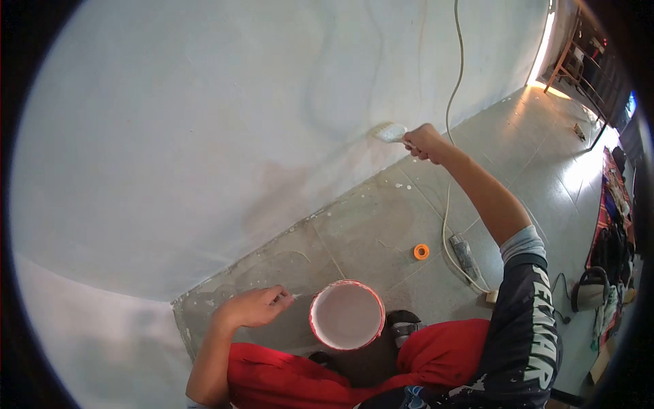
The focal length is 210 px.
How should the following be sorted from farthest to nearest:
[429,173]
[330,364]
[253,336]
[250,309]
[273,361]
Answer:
1. [429,173]
2. [253,336]
3. [330,364]
4. [273,361]
5. [250,309]

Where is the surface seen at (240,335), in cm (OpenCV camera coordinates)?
(-33.5, 48.1, 62.3)

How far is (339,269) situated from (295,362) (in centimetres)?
34.4

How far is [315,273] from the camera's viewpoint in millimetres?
682

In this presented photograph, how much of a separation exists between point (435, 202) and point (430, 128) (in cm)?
38.1

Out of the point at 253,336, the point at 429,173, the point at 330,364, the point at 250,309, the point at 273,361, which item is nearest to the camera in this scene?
the point at 250,309

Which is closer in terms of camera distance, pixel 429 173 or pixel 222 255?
pixel 222 255

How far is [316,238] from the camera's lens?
72.5cm

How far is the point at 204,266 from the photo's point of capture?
0.661 metres

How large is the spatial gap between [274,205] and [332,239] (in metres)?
0.234

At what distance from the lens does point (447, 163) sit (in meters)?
0.345

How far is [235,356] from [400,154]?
80.3cm

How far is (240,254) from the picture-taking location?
2.400 feet

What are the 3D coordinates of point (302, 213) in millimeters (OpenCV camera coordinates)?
(-99, 23, 741)

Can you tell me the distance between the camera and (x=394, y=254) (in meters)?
0.655

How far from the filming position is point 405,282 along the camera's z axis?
0.612 metres

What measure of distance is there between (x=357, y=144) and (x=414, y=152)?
0.607 ft

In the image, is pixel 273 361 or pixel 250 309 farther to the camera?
pixel 273 361

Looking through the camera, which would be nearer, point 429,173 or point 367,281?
point 367,281

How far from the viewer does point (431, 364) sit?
211 millimetres

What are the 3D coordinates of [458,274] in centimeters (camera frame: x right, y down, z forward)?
(42.6, 22.4, 57.3)

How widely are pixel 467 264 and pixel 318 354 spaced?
570 millimetres

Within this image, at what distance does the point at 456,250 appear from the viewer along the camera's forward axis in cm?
60.1
